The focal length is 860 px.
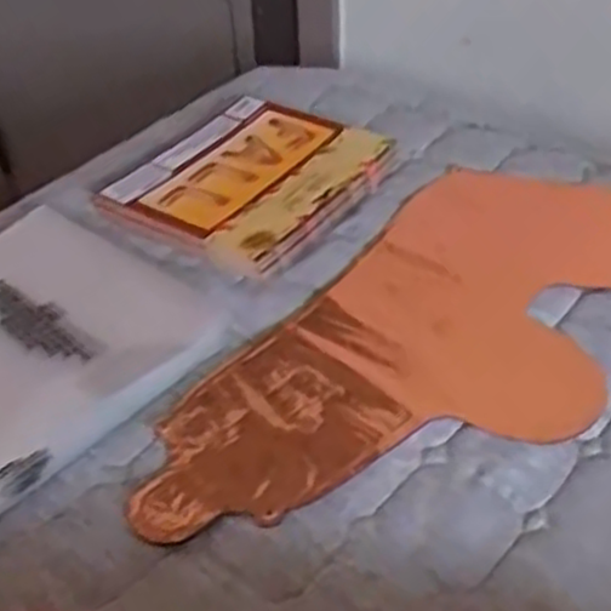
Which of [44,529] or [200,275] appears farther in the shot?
[200,275]

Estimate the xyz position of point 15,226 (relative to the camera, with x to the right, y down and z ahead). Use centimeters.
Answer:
(-21.8, -6.0, 64.0)

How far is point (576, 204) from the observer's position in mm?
677

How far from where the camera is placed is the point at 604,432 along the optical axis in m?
0.50

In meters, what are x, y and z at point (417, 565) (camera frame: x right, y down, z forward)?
(0.057, 0.132, 0.443)

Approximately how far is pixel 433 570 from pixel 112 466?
0.19 metres

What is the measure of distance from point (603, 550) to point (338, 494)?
138 millimetres

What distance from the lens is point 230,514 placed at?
461mm

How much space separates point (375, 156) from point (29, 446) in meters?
0.37

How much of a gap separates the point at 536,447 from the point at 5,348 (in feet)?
1.08

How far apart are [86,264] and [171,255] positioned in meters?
0.06

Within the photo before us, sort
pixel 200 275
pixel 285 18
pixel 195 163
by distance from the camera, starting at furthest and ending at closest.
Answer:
pixel 285 18
pixel 195 163
pixel 200 275

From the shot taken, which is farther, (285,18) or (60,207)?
(285,18)

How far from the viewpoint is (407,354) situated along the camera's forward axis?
0.61m

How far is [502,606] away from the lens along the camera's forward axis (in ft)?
1.38

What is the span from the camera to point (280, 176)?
2.253ft

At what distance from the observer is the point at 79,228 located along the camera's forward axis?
62.0 cm

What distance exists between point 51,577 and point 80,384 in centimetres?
12.2

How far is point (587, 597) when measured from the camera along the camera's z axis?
1.381 ft

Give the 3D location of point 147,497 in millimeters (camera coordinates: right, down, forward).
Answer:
(-87, 105, 473)

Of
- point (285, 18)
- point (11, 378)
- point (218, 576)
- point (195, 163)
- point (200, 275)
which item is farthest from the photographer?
point (285, 18)

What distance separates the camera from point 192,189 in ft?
2.22

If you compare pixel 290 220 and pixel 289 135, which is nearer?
pixel 290 220
